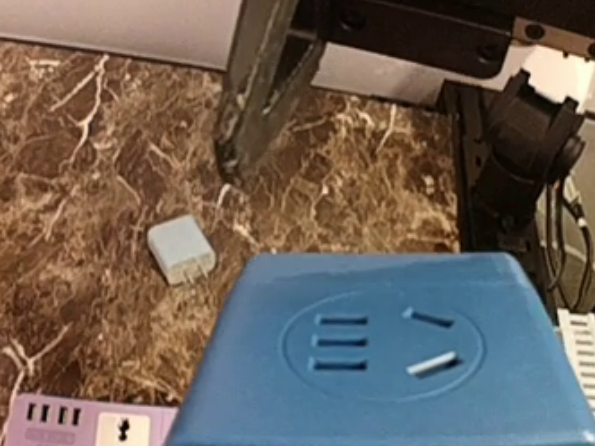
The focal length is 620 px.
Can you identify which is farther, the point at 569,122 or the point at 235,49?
the point at 569,122

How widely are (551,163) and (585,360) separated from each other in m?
0.172

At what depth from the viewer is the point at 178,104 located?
639 millimetres

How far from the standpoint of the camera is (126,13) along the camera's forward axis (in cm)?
71.8

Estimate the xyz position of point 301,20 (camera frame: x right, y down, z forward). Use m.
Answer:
(0.000, -0.050, 0.147)

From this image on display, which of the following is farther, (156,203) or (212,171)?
(212,171)

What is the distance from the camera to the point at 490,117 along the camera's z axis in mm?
501

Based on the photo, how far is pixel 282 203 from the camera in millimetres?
561

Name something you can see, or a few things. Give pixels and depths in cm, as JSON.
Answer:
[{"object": "cube", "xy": [389, 423], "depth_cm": 7.3}]

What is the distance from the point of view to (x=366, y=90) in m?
0.762

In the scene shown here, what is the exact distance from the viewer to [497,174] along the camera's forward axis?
1.763ft

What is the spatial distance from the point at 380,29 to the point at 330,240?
1.243 ft

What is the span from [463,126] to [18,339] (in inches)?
20.05

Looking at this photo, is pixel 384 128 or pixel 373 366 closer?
pixel 373 366

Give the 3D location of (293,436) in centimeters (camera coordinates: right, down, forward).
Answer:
(-0.1, 2.6, 7.2)

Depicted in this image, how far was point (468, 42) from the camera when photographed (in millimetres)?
160

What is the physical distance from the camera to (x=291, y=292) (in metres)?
0.104

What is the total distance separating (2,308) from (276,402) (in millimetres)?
437
